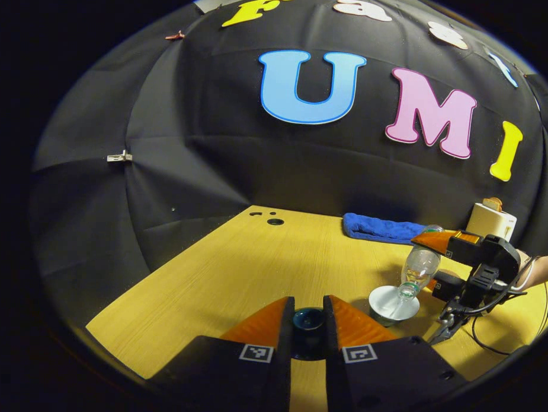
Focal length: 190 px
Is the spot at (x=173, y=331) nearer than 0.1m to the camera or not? no
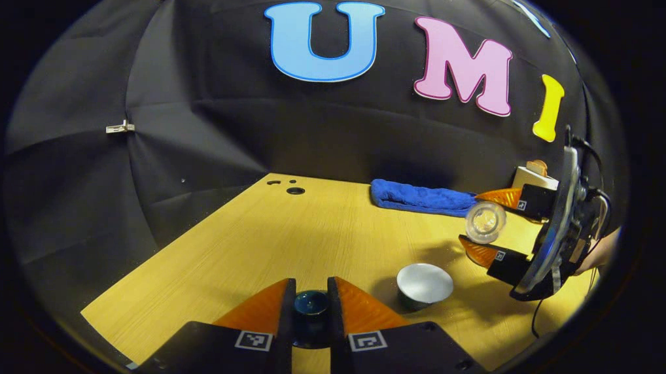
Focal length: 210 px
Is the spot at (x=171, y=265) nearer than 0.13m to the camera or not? no
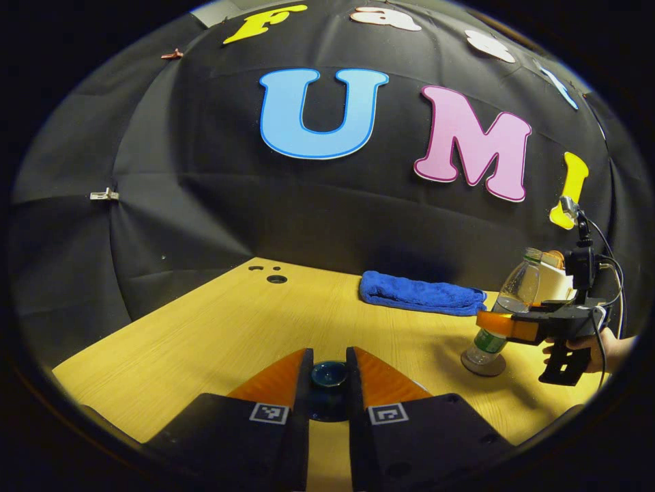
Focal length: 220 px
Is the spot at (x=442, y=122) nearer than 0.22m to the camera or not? no
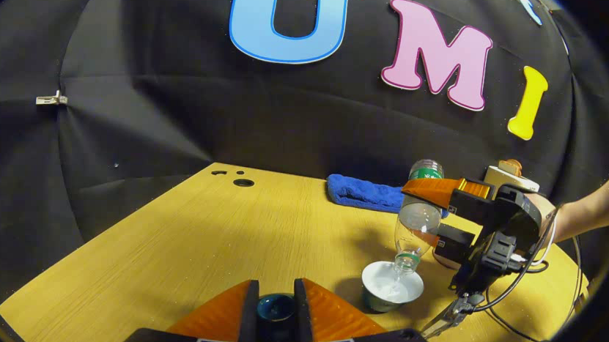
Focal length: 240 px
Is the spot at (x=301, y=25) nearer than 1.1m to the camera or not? yes
